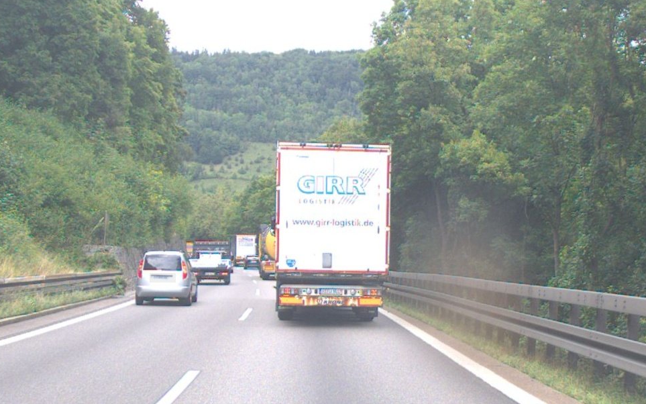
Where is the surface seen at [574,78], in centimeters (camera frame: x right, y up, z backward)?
(793, 369, -3421)

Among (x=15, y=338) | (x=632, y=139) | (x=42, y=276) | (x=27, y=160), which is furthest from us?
(x=27, y=160)

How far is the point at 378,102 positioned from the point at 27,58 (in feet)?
59.8

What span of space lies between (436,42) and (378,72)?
902 cm

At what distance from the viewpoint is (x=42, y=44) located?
175ft

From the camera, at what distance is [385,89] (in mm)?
55009

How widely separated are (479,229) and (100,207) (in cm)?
1722

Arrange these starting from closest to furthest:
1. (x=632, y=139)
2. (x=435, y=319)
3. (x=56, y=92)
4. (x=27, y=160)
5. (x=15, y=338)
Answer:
1. (x=15, y=338)
2. (x=435, y=319)
3. (x=632, y=139)
4. (x=27, y=160)
5. (x=56, y=92)

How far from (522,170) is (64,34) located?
81.5ft

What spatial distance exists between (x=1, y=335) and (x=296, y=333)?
5.74 m

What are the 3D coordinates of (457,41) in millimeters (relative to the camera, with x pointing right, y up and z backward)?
(6011, 6791, -48735)

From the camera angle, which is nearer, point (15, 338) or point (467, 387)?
point (467, 387)

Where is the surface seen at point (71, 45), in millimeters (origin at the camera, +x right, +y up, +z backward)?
(-12396, 7290, -54194)

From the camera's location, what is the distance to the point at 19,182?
40.2 m

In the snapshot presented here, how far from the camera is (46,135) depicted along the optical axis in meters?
46.4

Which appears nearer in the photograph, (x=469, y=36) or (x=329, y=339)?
(x=329, y=339)

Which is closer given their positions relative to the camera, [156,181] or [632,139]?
[632,139]

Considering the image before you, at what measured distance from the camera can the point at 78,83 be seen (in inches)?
2167

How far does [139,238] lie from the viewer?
50272mm

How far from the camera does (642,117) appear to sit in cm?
3152

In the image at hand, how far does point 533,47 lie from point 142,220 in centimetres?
2252

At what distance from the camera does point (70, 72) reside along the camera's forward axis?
181 ft

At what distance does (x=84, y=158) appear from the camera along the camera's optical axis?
4554 centimetres
